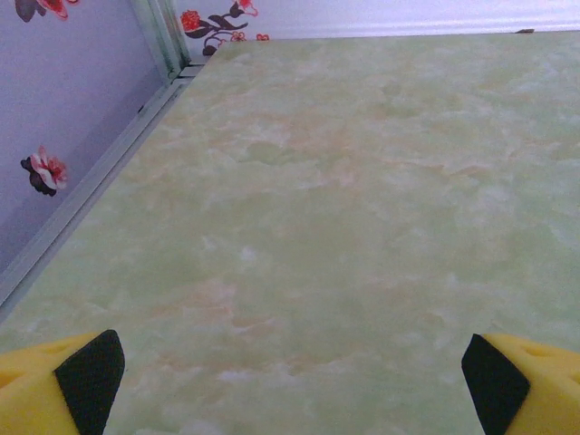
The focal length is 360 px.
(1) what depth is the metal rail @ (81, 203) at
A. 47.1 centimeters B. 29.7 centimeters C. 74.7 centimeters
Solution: B.
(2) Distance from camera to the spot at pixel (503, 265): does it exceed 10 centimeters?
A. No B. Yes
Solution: B.
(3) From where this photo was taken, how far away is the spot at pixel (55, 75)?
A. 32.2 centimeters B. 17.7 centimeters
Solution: A.
